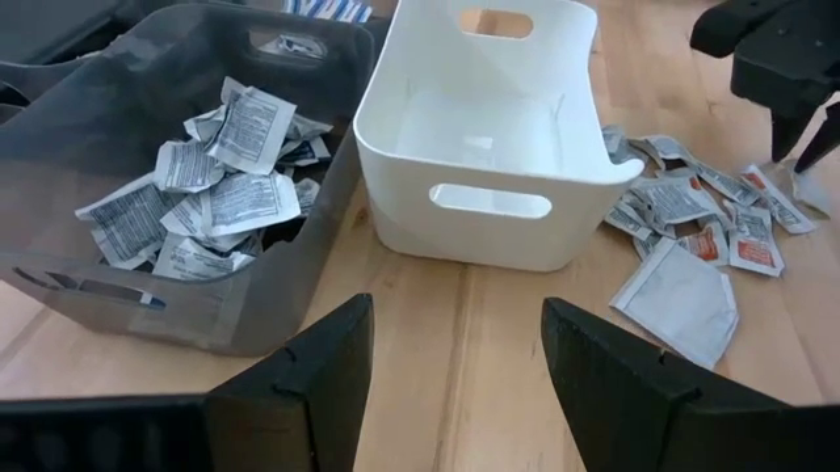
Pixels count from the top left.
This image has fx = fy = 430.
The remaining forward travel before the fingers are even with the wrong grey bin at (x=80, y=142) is 13.6 centimetres.
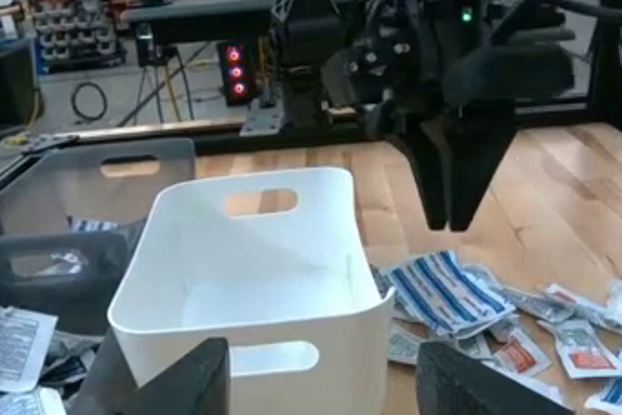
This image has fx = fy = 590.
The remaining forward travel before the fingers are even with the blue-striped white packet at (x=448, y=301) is 25.3 centimetres.
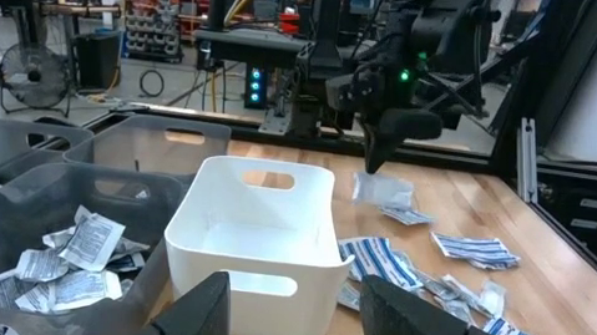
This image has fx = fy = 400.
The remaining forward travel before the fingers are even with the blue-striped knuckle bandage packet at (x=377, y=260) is 27.7 centimetres.
